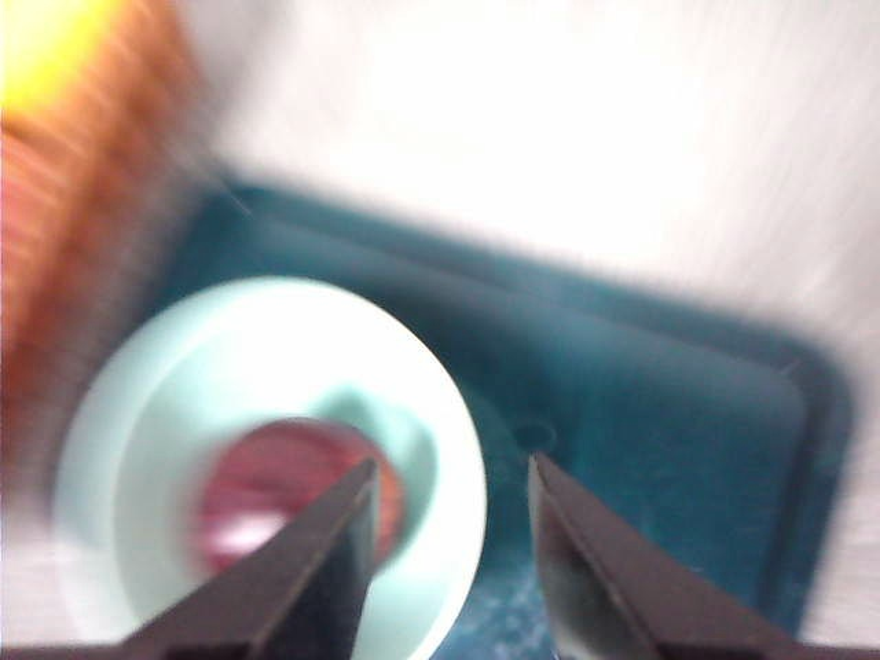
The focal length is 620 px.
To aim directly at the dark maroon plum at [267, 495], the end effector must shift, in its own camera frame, down.
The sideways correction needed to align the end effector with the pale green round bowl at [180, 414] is ninety-one millimetres left.
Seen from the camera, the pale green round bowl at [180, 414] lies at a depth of two hundred eight millimetres.
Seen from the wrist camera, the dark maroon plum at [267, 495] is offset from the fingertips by fifty-eight millimetres left.
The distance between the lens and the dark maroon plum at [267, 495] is one hundred ninety-five millimetres.
